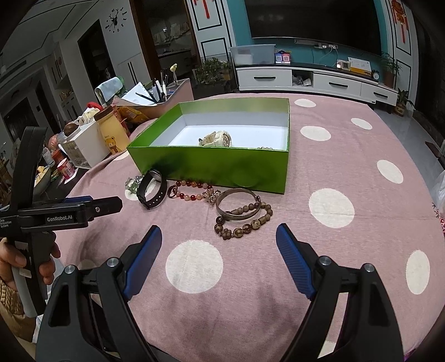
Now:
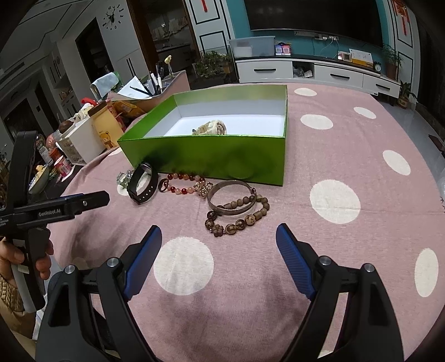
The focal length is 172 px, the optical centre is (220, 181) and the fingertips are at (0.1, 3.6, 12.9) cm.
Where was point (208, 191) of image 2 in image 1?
[216, 198]
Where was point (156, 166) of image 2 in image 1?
[164, 173]
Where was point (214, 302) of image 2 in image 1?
[224, 299]
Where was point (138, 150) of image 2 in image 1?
[146, 157]
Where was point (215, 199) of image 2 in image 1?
[222, 205]
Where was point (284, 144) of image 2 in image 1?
[287, 157]
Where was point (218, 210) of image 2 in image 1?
[226, 216]
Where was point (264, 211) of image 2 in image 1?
[268, 216]
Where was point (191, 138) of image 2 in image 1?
[199, 149]
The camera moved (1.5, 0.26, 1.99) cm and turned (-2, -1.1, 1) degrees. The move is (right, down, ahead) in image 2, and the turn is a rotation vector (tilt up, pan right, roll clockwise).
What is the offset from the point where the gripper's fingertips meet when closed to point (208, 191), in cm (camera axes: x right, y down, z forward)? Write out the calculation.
Same point in image 1: (216, 198)
Lens distortion: small
Corrected for the turn = (216, 198) rotated by (2, 1.1, -1) degrees = (220, 192)
Parallax in x = 220 − 208 = 12 px
Pixels from centre = 220 − 220 = 0 px
Depth = (focal length × move right − pixels from centre × move ahead) / parallax = (172 × 1.5 − 0 × 1.99) / 12 = (258 − 0) / 12 = 258 / 12 = 21.5 cm
Right of the camera = (x − centre x) × depth / focal length = (208 − 220) × 21.5 / 172 = -1.5 cm
Down from the camera = (y − centre y) × depth / focal length = (191 − 181) × 21.5 / 172 = 1.2 cm
Offset = (right, down, depth) − fingertips = (-1.5, 1.2, 21.5) − (0.1, 3.6, 12.9) = (-1.6, -2.4, 8.6) cm
If I closed now, would that point be between the fingertips? no
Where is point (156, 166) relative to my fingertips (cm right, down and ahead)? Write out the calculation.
Same point in image 1: (164, 173)
Lens distortion: too large to triangulate
Depth by eye ≈ 27.7 cm
Right of the camera ≈ -10.9 cm
Down from the camera ≈ -2.4 cm
Offset = (right, down, depth) − fingertips = (-10.9, -2.4, 27.7) − (0.1, 3.6, 12.9) = (-11.0, -6.0, 14.8) cm
If I closed now, would that point be between the fingertips? no
